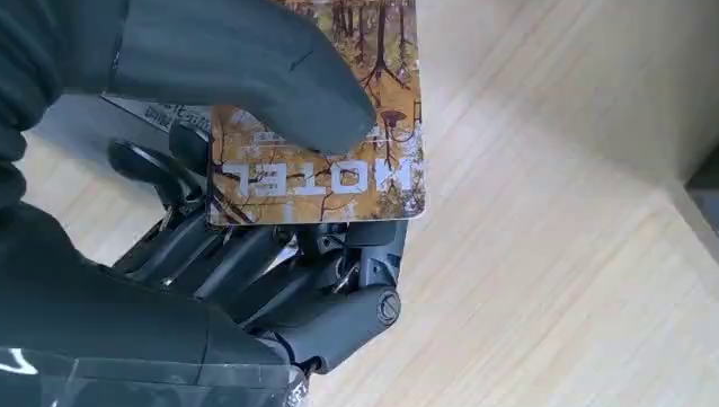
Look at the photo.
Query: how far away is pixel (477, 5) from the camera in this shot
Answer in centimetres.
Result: 21.1 cm.
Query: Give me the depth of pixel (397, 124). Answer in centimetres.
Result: 12.2 cm.
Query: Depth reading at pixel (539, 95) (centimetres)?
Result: 23.5 cm.
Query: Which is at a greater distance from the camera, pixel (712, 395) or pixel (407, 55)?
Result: Pixel (712, 395).
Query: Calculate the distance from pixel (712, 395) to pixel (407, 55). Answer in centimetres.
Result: 38.6 cm.
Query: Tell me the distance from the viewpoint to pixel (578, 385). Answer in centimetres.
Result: 30.4 cm.
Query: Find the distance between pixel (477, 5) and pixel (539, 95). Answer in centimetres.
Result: 5.5 cm.
